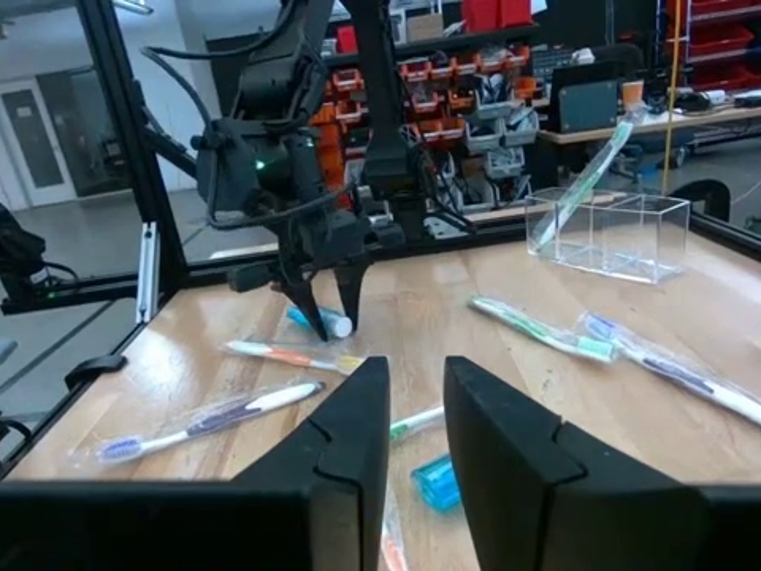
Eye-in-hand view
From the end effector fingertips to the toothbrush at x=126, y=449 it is 36.4 centimeters.
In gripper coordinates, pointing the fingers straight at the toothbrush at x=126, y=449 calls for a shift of 19.8 centimeters to the left and 20.1 centimeters down.
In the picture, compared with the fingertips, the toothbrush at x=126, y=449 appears lower.
